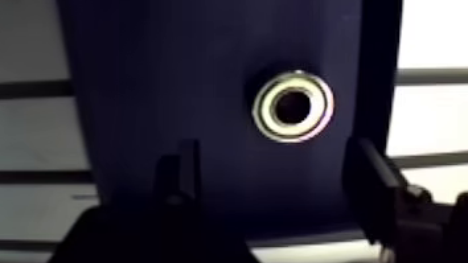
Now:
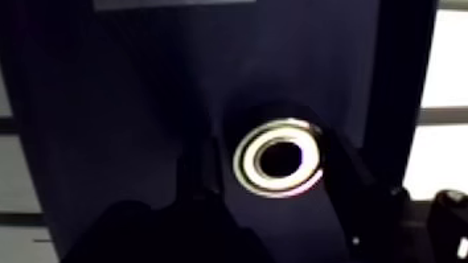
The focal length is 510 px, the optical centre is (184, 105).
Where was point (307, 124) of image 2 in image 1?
[312, 76]
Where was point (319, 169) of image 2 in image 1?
[324, 117]
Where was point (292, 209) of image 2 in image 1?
[299, 159]
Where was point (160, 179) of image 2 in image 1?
[186, 130]
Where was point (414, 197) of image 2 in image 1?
[405, 153]
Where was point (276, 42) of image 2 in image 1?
[280, 10]
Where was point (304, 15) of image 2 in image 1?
out of view
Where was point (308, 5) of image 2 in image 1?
out of view
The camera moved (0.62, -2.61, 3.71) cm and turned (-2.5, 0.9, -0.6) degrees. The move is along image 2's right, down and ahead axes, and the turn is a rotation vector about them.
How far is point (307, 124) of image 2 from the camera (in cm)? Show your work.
In image 1: (312, 76)
Lens distortion: small
Corrected for the turn = (312, 76) rotated by (2.5, -0.9, 0.6) degrees = (304, 55)
Shift in y = 55 - 124 = -69 px
Pixels from centre = 55 - 105 = -50 px
Depth = (focal length · move down - pixels from centre · move ahead) / shift = (510 · (-2.61) - (-50) · 3.71) / (-69) = (-1331.1 - (-185.5)) / (-69) = -1145.6 / (-69) = 16.6 cm
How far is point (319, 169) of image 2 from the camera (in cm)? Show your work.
In image 1: (324, 117)
Lens distortion: small
Corrected for the turn = (324, 117) rotated by (2.5, -0.9, 0.6) degrees = (315, 96)
Shift in y = 96 - 169 = -73 px
Pixels from centre = 96 - 105 = -9 px
Depth = (focal length · move down - pixels from centre · move ahead) / shift = (510 · (-2.61) - (-9) · 3.71) / (-73) = (-1331.1 - (-33.39)) / (-73) = -1297.71 / (-73) = 17.8 cm
